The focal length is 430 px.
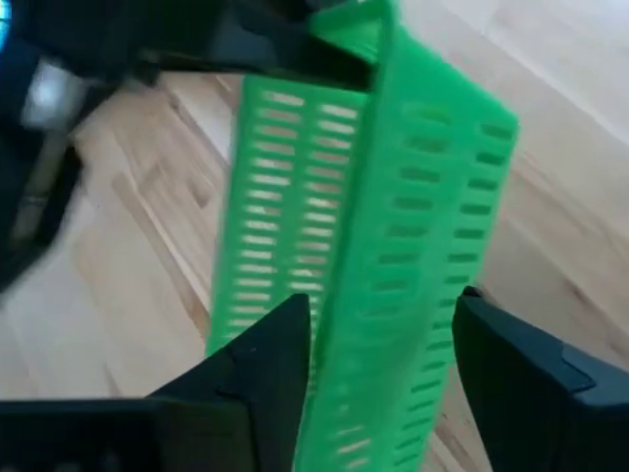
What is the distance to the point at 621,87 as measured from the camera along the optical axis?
0.28 m

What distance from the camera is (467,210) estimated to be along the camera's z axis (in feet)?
0.44

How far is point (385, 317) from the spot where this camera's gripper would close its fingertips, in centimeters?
1.7

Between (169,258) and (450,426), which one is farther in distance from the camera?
(169,258)

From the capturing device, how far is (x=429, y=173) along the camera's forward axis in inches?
4.71

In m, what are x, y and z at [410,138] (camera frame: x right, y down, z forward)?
(0.026, -0.026, 0.112)

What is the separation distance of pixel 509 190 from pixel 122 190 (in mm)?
342

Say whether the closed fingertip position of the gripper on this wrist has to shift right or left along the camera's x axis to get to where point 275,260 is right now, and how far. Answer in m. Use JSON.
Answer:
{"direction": "left", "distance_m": 0.035}

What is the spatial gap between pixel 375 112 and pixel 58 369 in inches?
15.87

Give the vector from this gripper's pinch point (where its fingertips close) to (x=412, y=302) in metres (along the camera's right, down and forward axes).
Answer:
(0.012, 0.002, 0.021)

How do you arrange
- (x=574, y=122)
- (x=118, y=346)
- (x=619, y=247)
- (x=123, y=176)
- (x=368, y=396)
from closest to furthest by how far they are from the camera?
(x=368, y=396)
(x=619, y=247)
(x=574, y=122)
(x=118, y=346)
(x=123, y=176)

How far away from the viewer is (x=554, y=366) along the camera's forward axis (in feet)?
0.21

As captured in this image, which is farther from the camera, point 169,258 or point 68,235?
point 68,235

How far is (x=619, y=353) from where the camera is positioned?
0.24 metres

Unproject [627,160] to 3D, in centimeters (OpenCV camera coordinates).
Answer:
(20.8, -5.0, 26.7)

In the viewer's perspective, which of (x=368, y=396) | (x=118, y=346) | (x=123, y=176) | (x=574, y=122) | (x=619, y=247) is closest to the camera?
(x=368, y=396)

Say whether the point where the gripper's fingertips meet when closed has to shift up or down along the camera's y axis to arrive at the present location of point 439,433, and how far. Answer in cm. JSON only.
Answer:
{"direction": "down", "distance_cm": 10.9}

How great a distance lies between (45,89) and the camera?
0.09m

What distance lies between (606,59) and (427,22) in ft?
0.45

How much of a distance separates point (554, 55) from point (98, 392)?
0.45 metres

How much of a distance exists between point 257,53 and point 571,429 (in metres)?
0.11

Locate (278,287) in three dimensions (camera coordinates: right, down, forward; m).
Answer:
(-0.015, 0.023, 0.187)

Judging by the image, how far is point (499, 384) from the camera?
0.08 meters

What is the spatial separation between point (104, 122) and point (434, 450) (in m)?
0.42

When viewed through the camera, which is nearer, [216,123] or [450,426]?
[450,426]

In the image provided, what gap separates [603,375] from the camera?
62 millimetres

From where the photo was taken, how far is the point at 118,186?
417 mm
